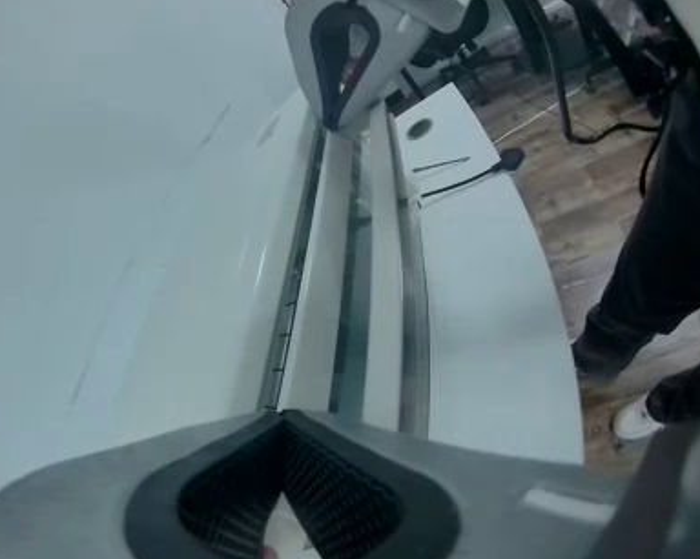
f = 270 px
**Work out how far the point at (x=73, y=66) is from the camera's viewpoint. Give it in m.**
0.377

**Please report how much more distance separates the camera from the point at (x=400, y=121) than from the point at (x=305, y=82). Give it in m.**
0.460

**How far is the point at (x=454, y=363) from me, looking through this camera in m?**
0.321

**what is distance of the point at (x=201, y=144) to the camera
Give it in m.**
0.681

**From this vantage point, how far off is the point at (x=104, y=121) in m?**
0.446

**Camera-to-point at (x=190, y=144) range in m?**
0.648

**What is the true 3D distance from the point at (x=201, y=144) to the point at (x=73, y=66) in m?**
0.447

